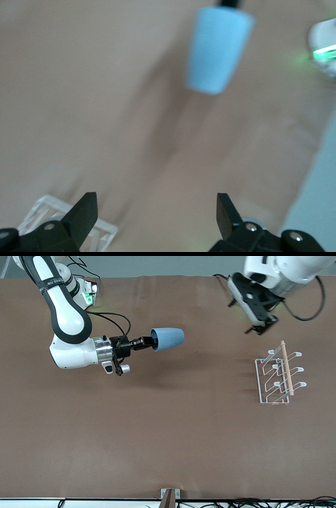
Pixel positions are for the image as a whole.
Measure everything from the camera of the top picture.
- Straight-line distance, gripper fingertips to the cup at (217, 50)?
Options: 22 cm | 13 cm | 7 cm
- 22 cm
